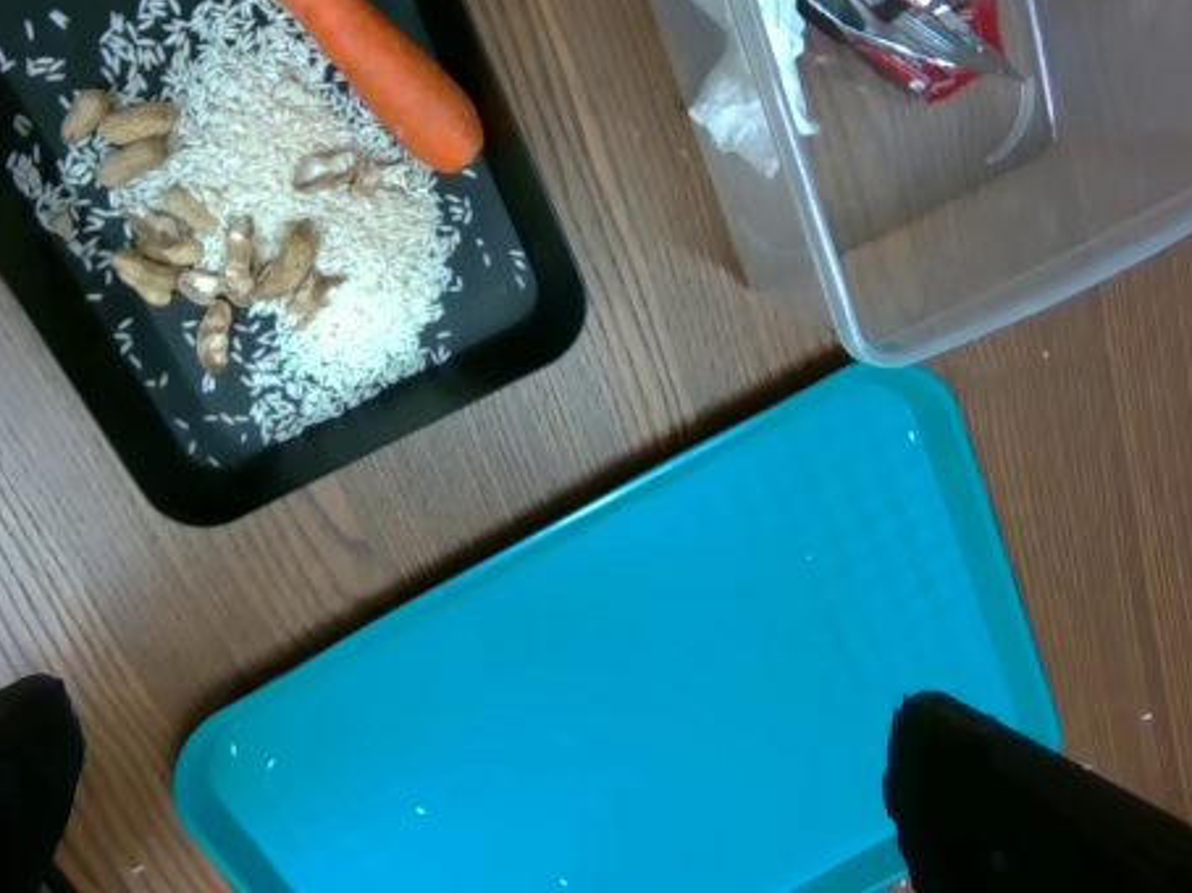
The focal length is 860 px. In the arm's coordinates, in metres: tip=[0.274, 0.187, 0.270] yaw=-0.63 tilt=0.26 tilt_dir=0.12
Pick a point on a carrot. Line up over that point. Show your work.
Carrot: pixel (416, 95)
Where the gripper would land: (359, 326)
Offset right in the image ≈ 0.022 m
Offset up in the image ≈ 0.088 m
Image right, in the arm's axes = (cos(yaw), sin(yaw)) = (cos(-0.63), sin(-0.63)) = (0.808, -0.589)
Image up, in the arm's axes = (-sin(yaw), cos(yaw)) = (0.589, 0.808)
Move = offset right × image right + offset up × image up = 0.022 × (0.808, -0.589) + 0.088 × (0.589, 0.808) = (0.070, 0.058) m
Goal = tip + move = (0.274, 0.187) + (0.070, 0.058) = (0.344, 0.245) m
Distance to move = √(0.070² + 0.058²) = 0.091 m
Lined up already (within 0.02 m)? 0.091 ≥ 0.02, so no
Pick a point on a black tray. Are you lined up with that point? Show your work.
Black tray: pixel (211, 474)
Where the gripper would land: (359, 326)
Offset right in the image ≈ -0.064 m
Offset up in the image ≈ -0.062 m
Image right, in the arm's axes = (cos(yaw), sin(yaw)) = (cos(-0.63), sin(-0.63)) = (0.808, -0.589)
Image up, in the arm's axes = (-sin(yaw), cos(yaw)) = (0.589, 0.808)
Move = offset right × image right + offset up × image up = -0.064 × (0.808, -0.589) + (-0.062) × (0.589, 0.808) = (-0.088, -0.012) m
Goal = tip + move = (0.274, 0.187) + (-0.088, -0.012) = (0.186, 0.175) m
Distance to move = √((-0.088)² + (-0.012)²) = 0.089 m
Lined up (within 0.02 m)? 0.089 ≥ 0.02, so no
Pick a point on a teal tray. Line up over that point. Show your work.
Teal tray: pixel (602, 723)
Where the gripper would land: (359, 326)
Offset right in the image ≈ 0.115 m
Offset up in the image ≈ -0.206 m
Image right, in the arm's axes = (cos(yaw), sin(yaw)) = (cos(-0.63), sin(-0.63)) = (0.808, -0.589)
Image up, in the arm's axes = (-sin(yaw), cos(yaw)) = (0.589, 0.808)
Move = offset right × image right + offset up × image up = 0.115 × (0.808, -0.589) + (-0.206) × (0.589, 0.808) = (-0.028, -0.234) m
Goal = tip + move = (0.274, 0.187) + (-0.028, -0.234) = (0.246, -0.047) m
Distance to move = √((-0.028)² + (-0.234)²) = 0.236 m
Lined up already (within 0.02 m)? 0.236 ≥ 0.02, so no
